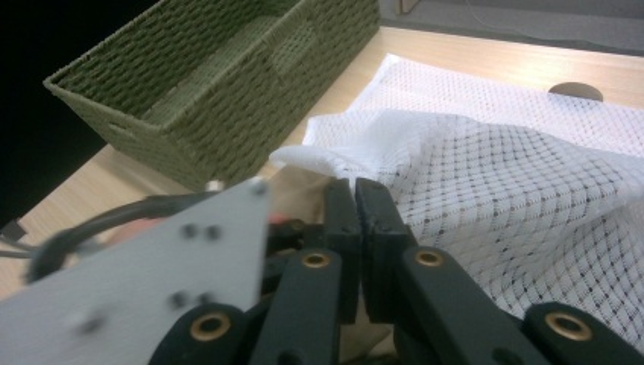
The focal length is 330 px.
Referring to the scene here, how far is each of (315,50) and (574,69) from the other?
0.29m

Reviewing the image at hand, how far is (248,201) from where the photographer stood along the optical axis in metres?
0.11

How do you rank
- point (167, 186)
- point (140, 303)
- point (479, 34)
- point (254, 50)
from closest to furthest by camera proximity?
point (140, 303), point (254, 50), point (167, 186), point (479, 34)

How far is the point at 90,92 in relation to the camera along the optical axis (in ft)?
1.44

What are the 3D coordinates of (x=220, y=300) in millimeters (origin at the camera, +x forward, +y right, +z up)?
(90, -27, -32)

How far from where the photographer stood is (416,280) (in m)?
0.06

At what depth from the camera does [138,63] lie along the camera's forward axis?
1.567ft

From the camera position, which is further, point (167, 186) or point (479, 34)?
point (479, 34)

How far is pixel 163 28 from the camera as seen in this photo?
48.8 centimetres

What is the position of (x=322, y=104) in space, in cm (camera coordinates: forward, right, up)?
(43.2, 0.3, 10.4)

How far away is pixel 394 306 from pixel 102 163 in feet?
1.71

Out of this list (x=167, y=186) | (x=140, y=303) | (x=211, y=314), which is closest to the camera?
(x=211, y=314)

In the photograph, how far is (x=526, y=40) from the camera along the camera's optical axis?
1296mm

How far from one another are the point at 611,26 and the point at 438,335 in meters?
1.70

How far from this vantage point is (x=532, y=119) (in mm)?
337

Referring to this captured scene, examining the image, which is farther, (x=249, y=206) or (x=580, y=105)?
(x=580, y=105)

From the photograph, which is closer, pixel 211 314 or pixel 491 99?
pixel 211 314

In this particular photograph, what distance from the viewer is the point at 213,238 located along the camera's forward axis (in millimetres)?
99

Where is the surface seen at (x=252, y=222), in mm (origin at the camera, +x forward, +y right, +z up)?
(106, -22, -13)

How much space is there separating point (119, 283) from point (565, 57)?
47.9cm

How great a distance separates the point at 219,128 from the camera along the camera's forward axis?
12.89 inches

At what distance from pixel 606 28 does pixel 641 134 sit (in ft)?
4.35

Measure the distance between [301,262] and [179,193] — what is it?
1.227 ft
